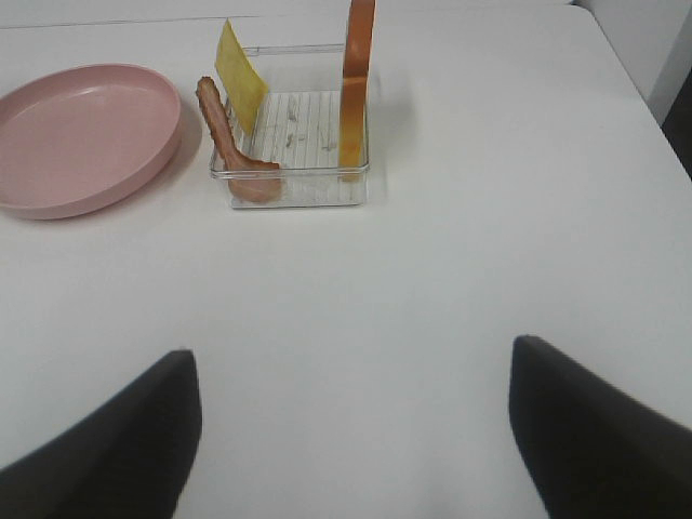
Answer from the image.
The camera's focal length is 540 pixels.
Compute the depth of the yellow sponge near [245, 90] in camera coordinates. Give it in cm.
approx. 54.3 cm

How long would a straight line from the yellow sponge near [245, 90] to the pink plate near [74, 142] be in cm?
approx. 17.7 cm

